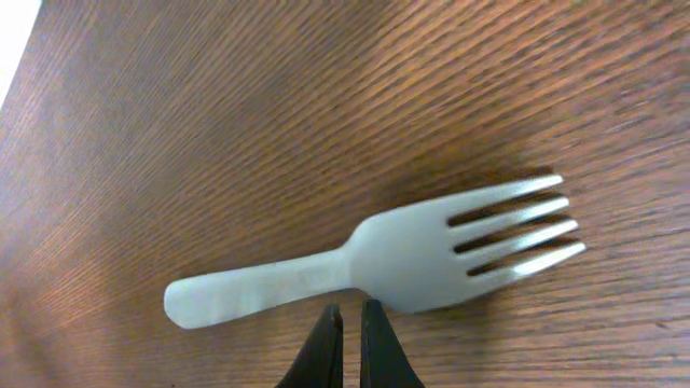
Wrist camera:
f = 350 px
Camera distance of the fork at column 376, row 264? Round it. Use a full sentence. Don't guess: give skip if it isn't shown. The depth of the fork at column 376, row 264 is 4 inches.
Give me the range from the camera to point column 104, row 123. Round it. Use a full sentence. Measured from the camera, point column 104, row 123 is 7 inches away.
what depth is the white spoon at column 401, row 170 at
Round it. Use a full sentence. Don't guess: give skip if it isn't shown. skip
